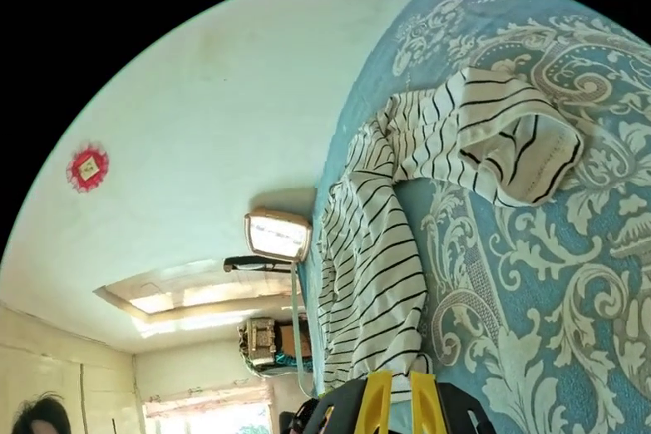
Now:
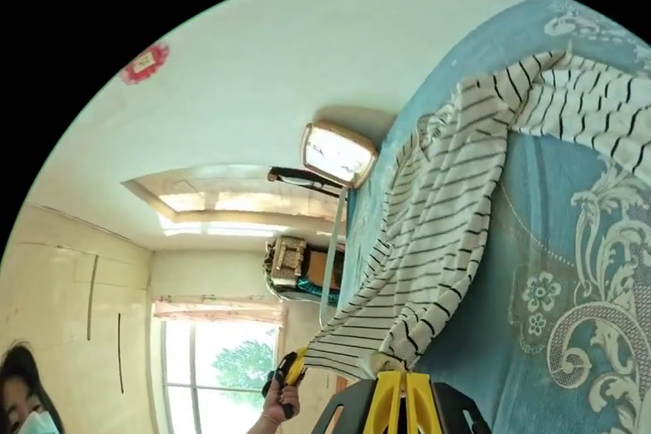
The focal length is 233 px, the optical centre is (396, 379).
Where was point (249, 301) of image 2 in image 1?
[234, 386]
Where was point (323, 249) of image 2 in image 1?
[289, 322]
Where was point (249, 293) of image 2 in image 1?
[232, 379]
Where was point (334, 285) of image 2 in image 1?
[306, 352]
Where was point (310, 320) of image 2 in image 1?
[294, 391]
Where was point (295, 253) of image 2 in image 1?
[266, 332]
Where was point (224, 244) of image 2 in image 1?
[199, 336]
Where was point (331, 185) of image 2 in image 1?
[281, 263]
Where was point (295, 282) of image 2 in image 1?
[273, 358]
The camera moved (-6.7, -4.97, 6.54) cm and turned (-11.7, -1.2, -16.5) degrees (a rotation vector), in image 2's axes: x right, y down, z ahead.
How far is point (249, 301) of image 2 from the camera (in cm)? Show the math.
Same point in image 1: (234, 386)
Lens distortion: too large to triangulate
Depth by eye ≈ 281.8 cm
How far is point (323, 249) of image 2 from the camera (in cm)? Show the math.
Same point in image 1: (289, 322)
Lens distortion: too large to triangulate
Depth by eye ≈ 250.3 cm
